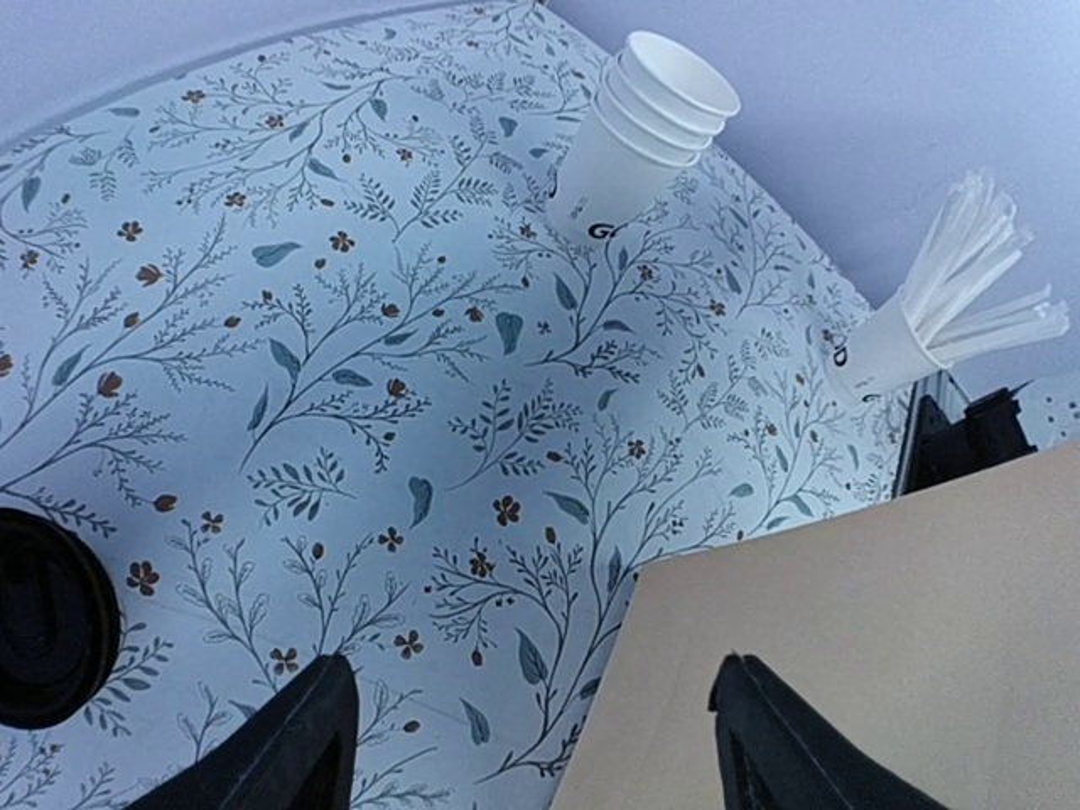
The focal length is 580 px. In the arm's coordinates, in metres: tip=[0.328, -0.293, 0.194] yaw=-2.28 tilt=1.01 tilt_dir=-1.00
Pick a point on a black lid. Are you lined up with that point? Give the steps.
Black lid: pixel (58, 598)
Spot straight below the gripper: (372, 680)
Error right in the picture ≈ -0.147 m
Error up in the picture ≈ 0.010 m
Picture right, in the arm's axes = (cos(yaw), sin(yaw)) = (cos(-2.28), sin(-2.28)) = (-0.651, -0.759)
Picture up, in the arm's axes = (-sin(yaw), cos(yaw)) = (0.759, -0.651)
Move = error right × picture right + error up × picture up = -0.147 × (-0.651, -0.759) + 0.010 × (0.759, -0.651) = (0.103, 0.105) m
Goal = tip + move = (0.328, -0.293) + (0.103, 0.105) = (0.431, -0.188) m
Length of the move = √(0.103² + 0.105²) = 0.147 m
Lined up (within 0.02 m)? 0.147 ≥ 0.02, so no
